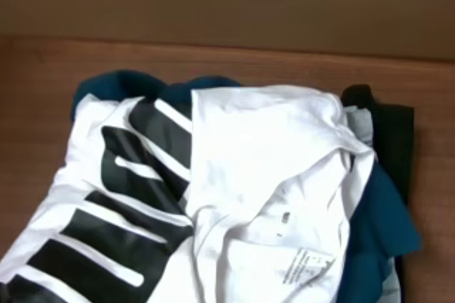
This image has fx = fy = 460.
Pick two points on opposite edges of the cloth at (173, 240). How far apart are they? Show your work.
Real size ≈ 21.3 cm
Edges: (26, 228), (343, 255)
Apparent size = √((343 − 26)² + (255 − 228)²) = 318 px
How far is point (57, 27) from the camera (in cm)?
50.2
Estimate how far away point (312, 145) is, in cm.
31.5
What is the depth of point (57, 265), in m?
0.278
